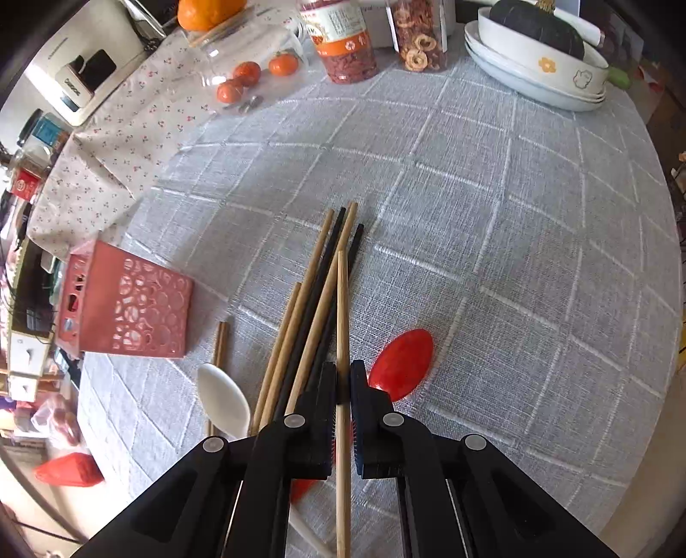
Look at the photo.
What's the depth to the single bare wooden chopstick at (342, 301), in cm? Somewhere near 13.8 cm.
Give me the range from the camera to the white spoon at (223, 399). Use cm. I'd estimate 15.8 cm.
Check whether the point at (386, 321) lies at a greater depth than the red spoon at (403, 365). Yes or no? yes
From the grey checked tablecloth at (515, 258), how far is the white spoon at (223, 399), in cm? About 21.1 cm, straight-line.
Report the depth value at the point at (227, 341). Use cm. 17.5 cm from the camera.
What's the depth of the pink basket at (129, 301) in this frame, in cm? The pink basket at (129, 301) sits about 13.4 cm away.
